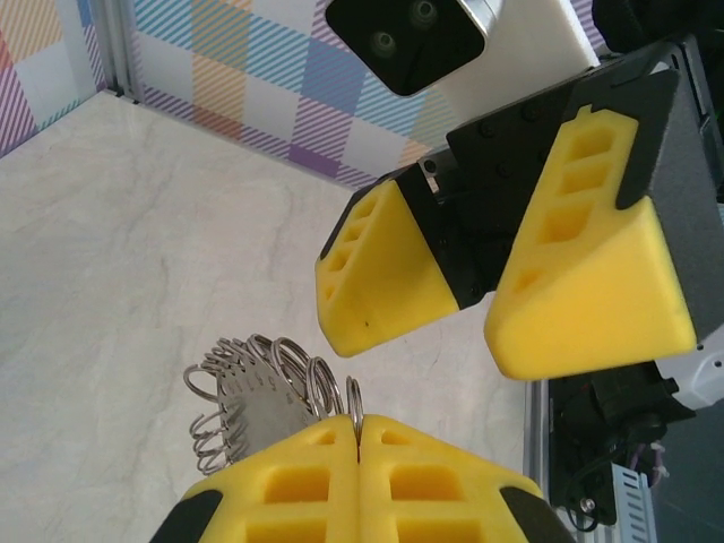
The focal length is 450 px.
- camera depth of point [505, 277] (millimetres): 91
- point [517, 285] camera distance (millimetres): 87
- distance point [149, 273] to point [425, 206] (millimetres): 424
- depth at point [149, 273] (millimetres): 501
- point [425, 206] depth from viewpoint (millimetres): 167
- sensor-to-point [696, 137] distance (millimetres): 93
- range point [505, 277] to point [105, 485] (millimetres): 406
